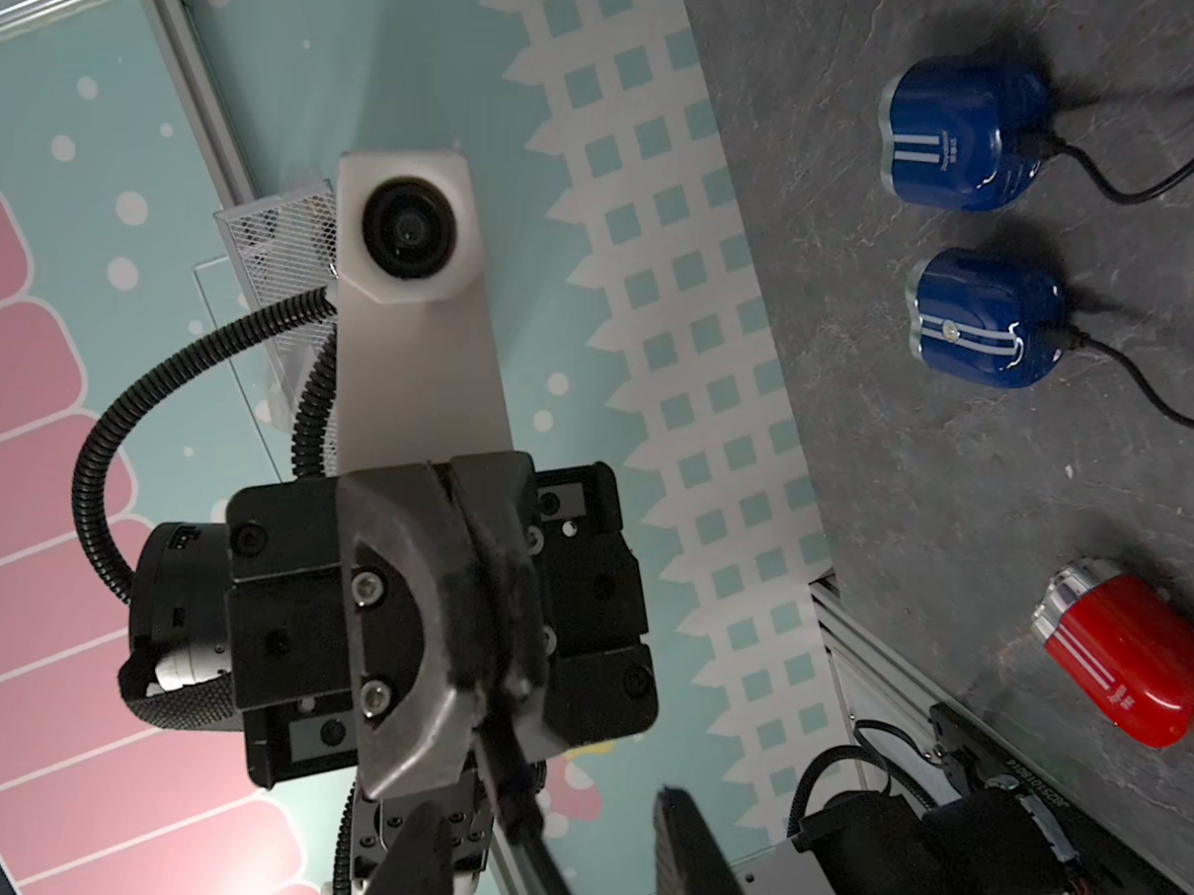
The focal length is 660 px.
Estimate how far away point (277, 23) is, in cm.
59.7
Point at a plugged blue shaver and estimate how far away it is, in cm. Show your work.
Pixel: (961, 110)
Edge pixels: (880, 128), (1018, 139)
Apparent size = sqrt((1018 - 880)^2 + (139 - 128)^2) = 138 px
Physical size ≈ 5.9 cm
Distance = focal length * physical size / apparent size = 660 * 5.9 / 138 = 28.2 cm
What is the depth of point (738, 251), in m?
0.66
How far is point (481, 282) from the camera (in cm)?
18.0
